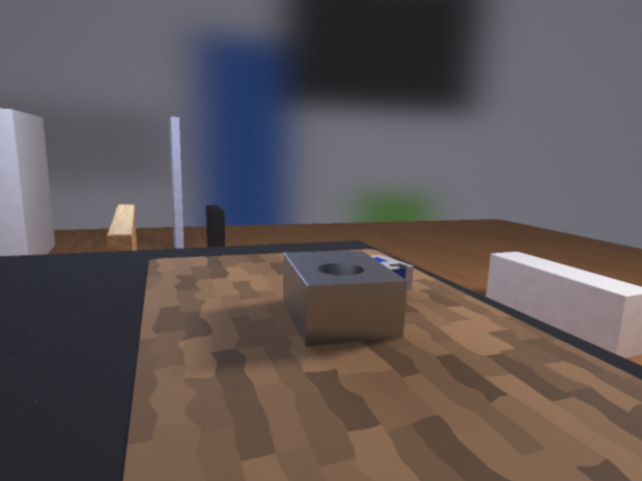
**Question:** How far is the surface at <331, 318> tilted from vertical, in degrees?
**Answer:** 0°

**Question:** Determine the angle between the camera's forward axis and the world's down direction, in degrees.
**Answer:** 79°

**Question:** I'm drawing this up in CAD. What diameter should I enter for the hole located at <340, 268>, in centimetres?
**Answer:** 4 centimetres

